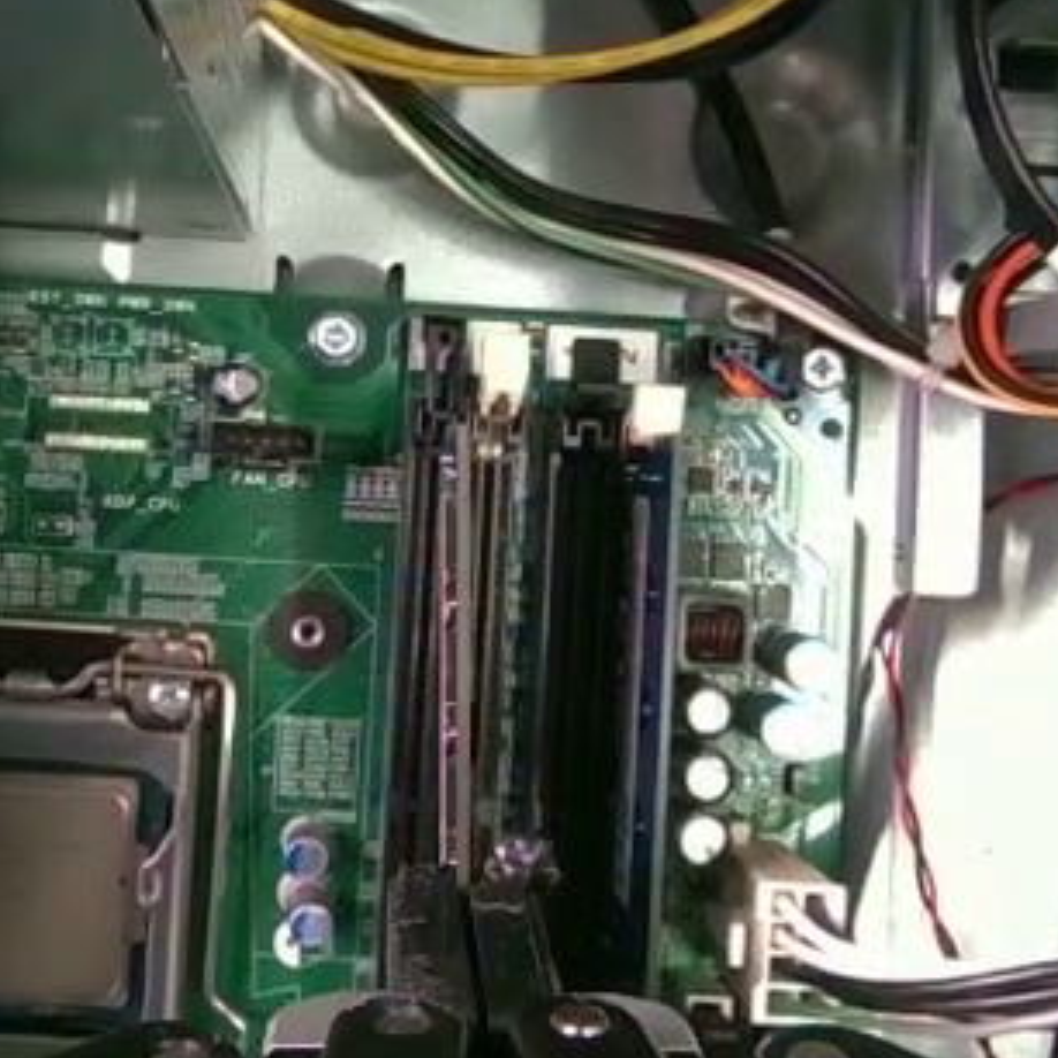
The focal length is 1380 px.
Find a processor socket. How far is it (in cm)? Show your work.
Position in the image: (19, 873)
Edge pixels: (27, 772), (27, 1014)
Size in the image = 1014 − 772 = 242 px
Physical size ≈ 3.4 cm
Distance from the camera = focal length × physical size / size in the image = 1380 × 3.4 / 242 = 19.4 cm
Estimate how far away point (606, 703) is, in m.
0.193
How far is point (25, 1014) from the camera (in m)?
0.193
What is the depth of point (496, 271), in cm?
21.4
